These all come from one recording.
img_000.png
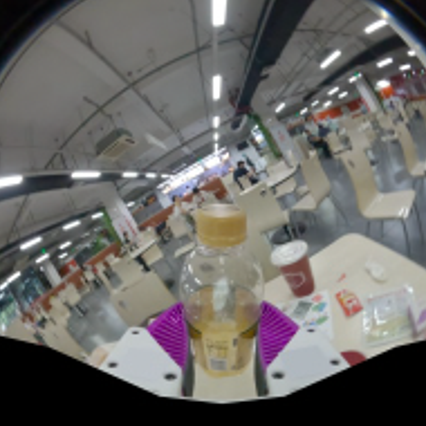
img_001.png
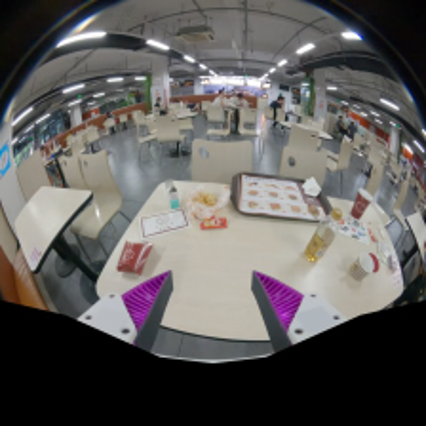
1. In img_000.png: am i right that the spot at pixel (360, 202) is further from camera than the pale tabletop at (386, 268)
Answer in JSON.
{"answer": true}
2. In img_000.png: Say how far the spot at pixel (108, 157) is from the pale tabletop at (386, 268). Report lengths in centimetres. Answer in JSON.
{"answer_cm": 489.1}
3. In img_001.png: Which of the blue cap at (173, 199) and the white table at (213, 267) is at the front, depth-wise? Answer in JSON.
{"answer": "white table"}
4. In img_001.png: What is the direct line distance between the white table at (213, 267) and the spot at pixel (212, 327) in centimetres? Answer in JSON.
{"answer_cm": 16.2}
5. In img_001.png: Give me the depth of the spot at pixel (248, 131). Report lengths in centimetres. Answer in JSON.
{"answer_cm": 268.3}
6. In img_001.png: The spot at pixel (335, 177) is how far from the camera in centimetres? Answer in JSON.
{"answer_cm": 244.6}
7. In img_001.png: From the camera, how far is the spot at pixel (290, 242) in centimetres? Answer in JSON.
{"answer_cm": 46.8}
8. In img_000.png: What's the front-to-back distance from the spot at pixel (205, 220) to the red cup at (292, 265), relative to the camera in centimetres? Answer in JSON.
{"answer_cm": 29.7}
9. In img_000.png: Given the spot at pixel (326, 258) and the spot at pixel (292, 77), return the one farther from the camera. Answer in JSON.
{"answer": "spot at pixel (292, 77)"}
